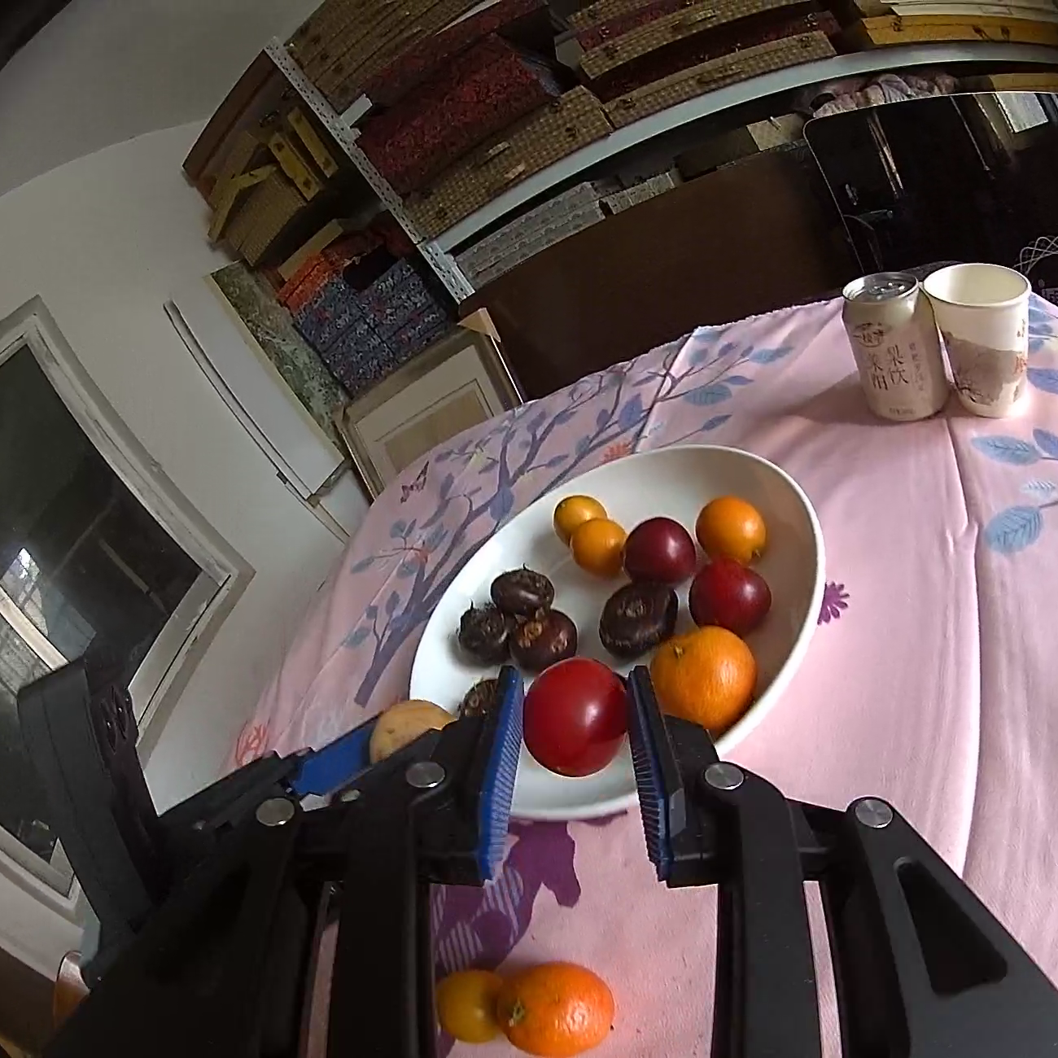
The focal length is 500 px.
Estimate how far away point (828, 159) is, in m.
0.625
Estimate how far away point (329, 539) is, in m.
1.445
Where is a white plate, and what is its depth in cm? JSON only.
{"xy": [679, 479], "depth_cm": 33.3}
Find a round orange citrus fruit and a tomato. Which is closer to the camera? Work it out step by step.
Round orange citrus fruit: at (706, 670), depth ≈ 18.6 cm
Tomato: at (574, 706), depth ≈ 11.7 cm
Compare the depths: 11.7 < 18.6
Closer to the camera: tomato
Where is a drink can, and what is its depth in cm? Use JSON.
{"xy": [891, 328], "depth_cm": 23.5}
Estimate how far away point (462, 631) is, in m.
0.310
